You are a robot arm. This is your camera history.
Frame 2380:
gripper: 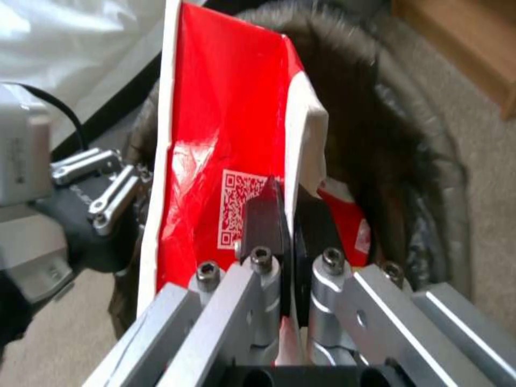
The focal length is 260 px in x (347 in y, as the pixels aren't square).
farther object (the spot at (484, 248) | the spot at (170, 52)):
The spot at (484, 248)
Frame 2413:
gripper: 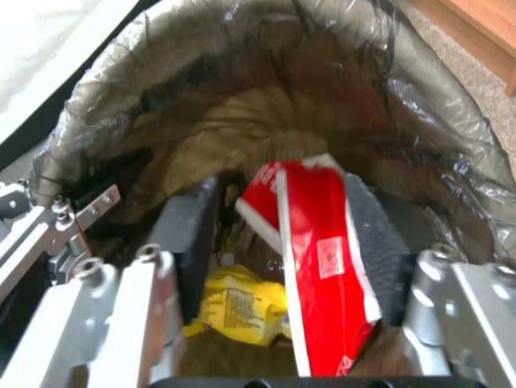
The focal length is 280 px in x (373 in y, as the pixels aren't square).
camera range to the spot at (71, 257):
15cm
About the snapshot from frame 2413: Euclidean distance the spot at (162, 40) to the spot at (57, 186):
9cm
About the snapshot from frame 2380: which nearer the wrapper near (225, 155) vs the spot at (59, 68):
The wrapper near (225, 155)
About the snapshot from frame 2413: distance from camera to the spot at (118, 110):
16cm
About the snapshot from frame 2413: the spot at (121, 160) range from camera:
18cm
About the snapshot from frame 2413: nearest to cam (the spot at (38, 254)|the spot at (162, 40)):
The spot at (38, 254)
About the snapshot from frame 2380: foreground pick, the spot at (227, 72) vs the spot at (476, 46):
The spot at (227, 72)
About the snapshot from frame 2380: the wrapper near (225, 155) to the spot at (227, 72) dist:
3cm
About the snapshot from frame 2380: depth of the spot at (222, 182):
13cm
